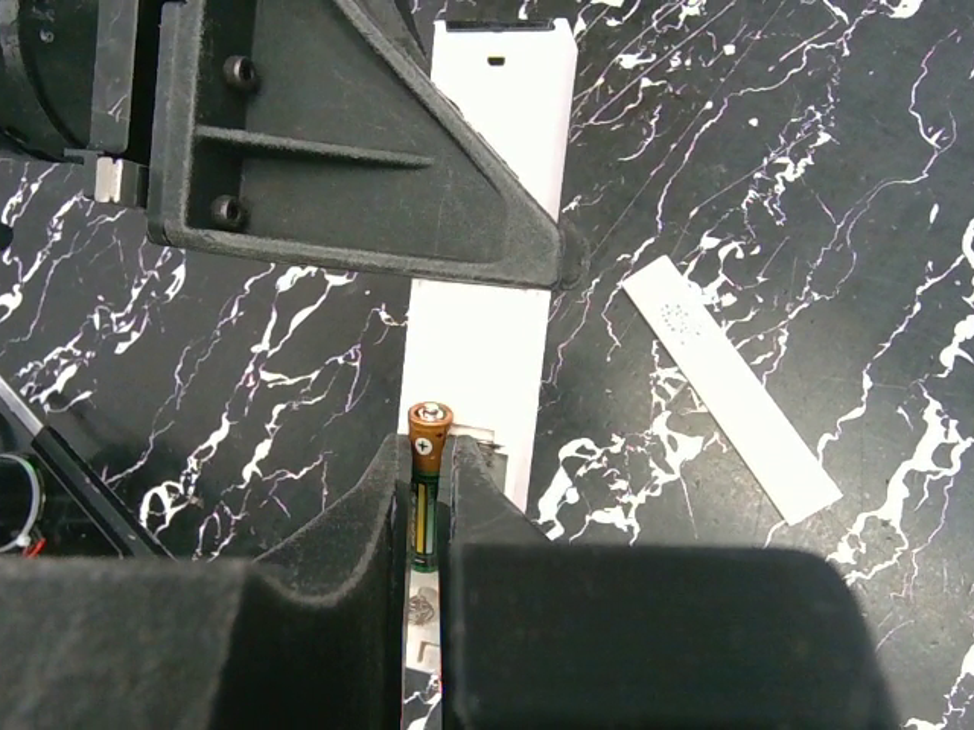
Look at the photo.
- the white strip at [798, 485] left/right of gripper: right
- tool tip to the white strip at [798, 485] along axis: 3.1 inches
